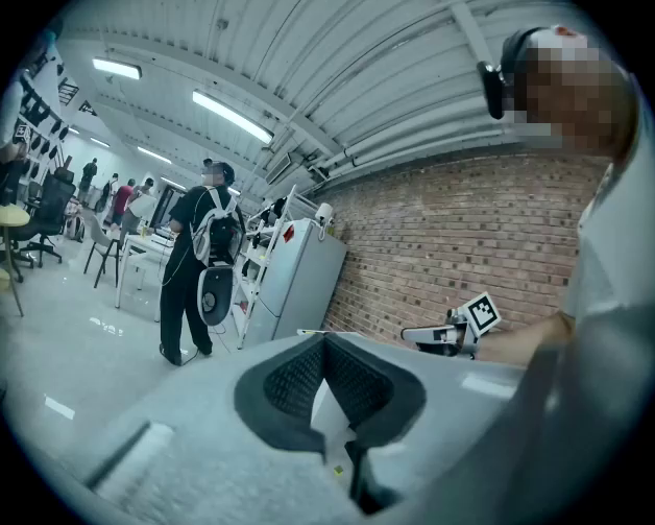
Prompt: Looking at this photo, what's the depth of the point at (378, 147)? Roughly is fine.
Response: 147 centimeters

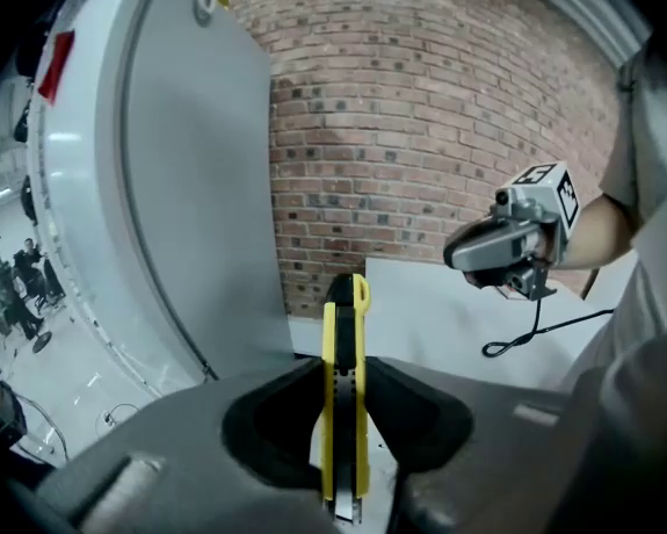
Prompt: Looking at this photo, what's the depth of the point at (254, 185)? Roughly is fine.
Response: 53 centimeters

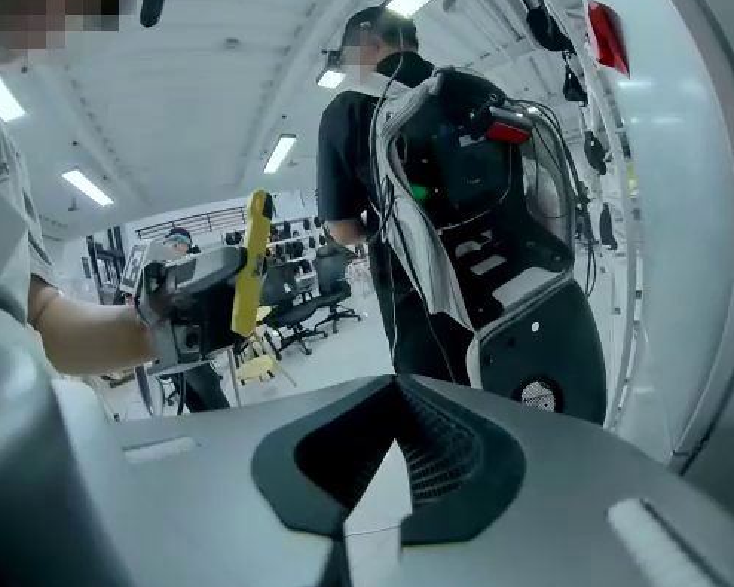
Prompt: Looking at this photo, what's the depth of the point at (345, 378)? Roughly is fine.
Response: 195 centimeters

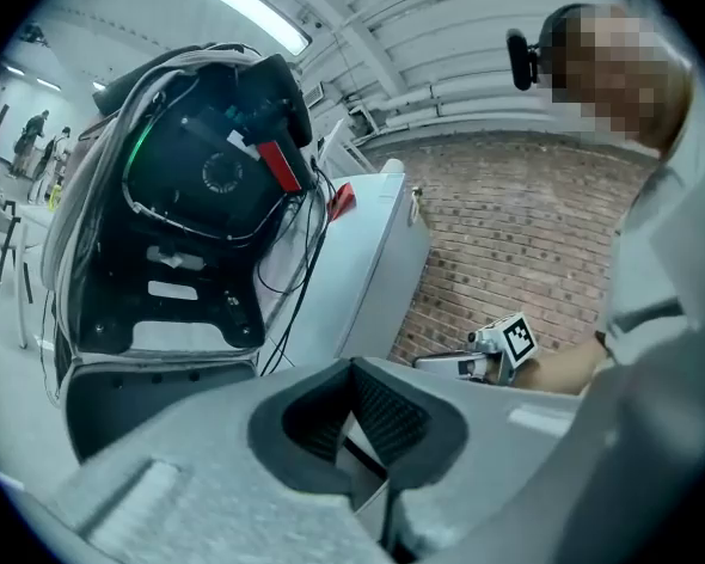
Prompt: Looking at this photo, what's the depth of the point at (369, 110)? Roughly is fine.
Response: 120 centimeters

